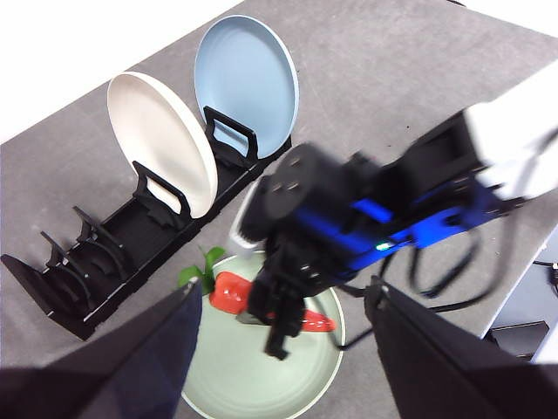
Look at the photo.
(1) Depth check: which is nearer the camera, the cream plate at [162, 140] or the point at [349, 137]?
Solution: That's the cream plate at [162, 140].
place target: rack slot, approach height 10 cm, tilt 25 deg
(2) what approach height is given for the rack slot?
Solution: The approach height is 10 cm.
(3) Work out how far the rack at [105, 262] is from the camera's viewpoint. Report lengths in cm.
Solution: Maybe 52.8 cm.
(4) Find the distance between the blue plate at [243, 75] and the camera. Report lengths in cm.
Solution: It's 59.1 cm away.
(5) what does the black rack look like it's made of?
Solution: Plastic or coated metal
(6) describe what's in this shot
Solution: A black and blue robot hand reaches over a red item with green leaves on a pale green plate, next to a black rack holding a cream plate and a blue plate on a grey surface.
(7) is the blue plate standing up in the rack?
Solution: Yes, it's upright in a slot at the far end of the rack.
